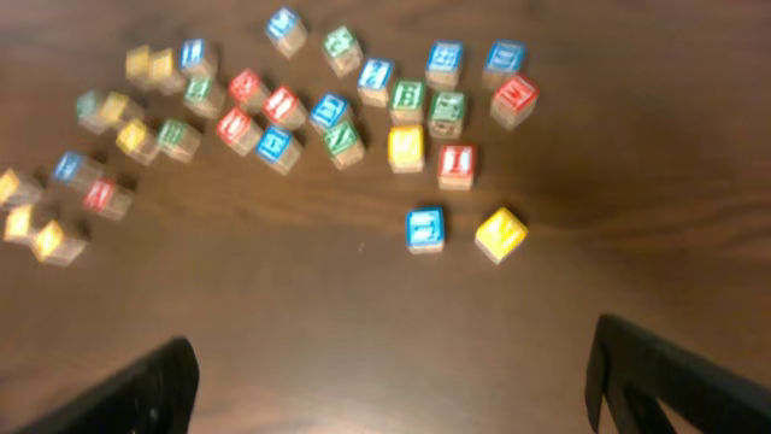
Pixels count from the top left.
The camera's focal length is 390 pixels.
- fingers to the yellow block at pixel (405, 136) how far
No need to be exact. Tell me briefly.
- Distance is 296 mm.
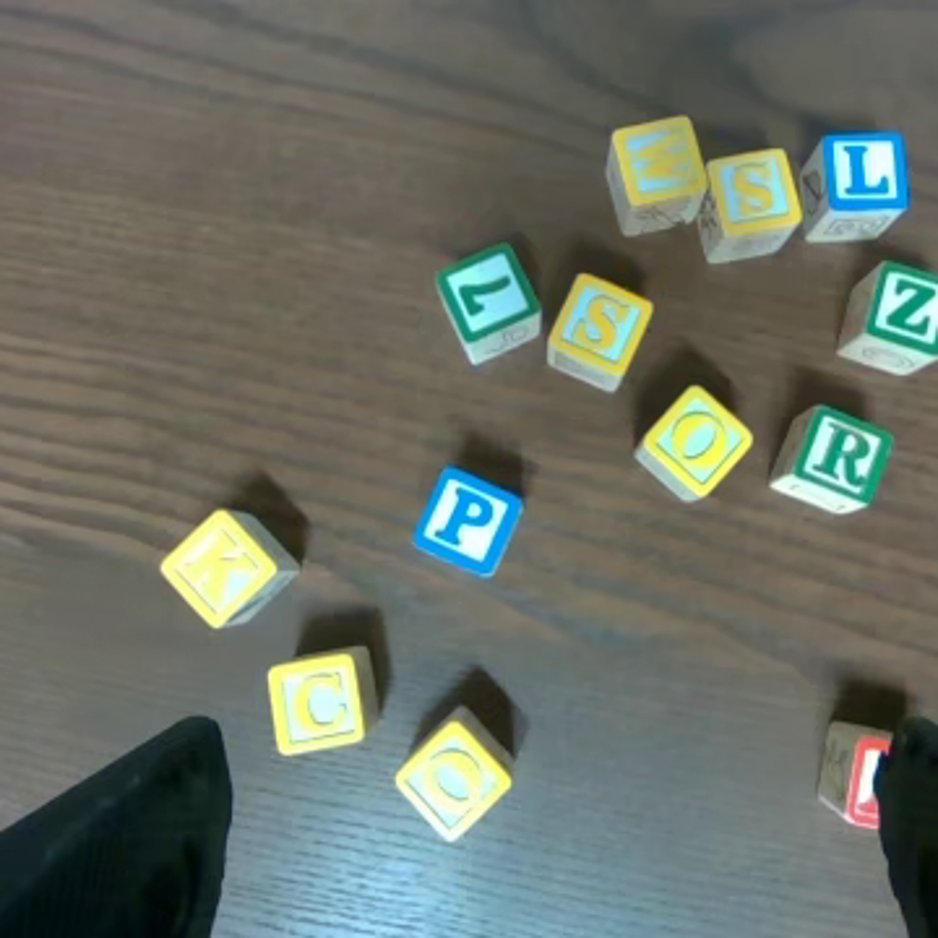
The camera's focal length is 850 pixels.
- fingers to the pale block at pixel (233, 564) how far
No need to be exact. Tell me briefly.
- Distance is 224 mm.
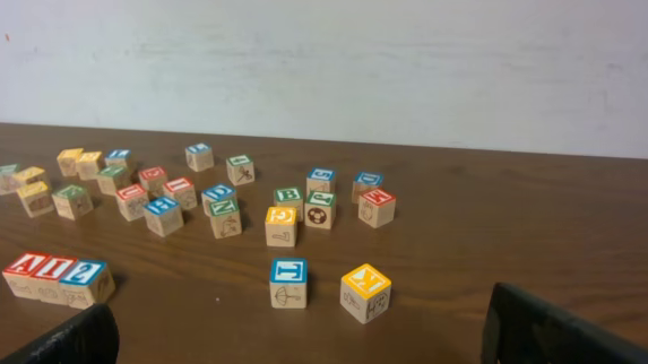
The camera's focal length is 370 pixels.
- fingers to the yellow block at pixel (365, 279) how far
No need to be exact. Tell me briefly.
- Distance is 216 mm.
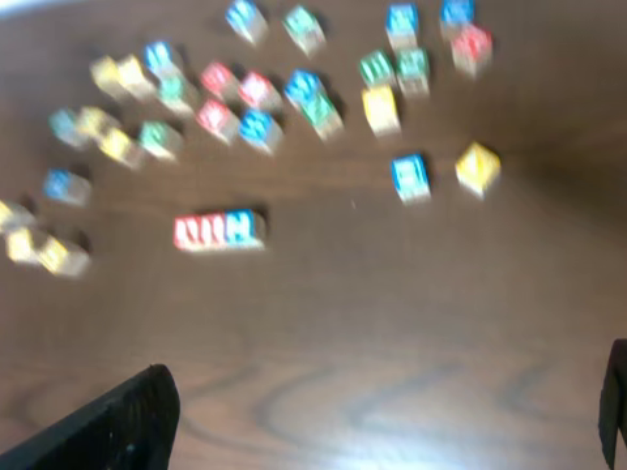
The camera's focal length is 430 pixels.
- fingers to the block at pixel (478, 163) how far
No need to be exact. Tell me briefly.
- Distance is 326 mm.
